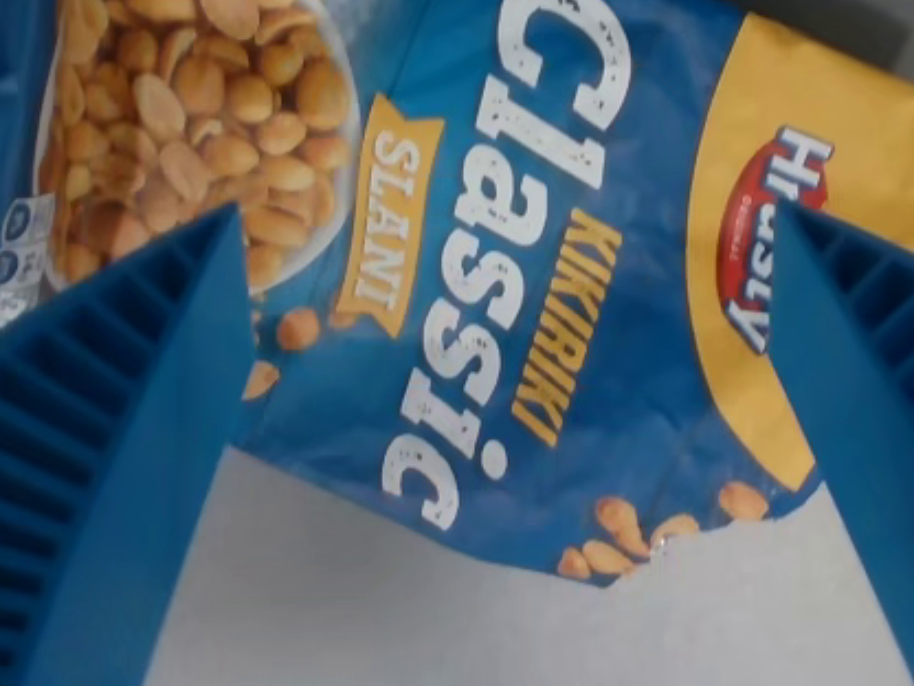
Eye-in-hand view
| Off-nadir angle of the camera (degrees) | 28 degrees |
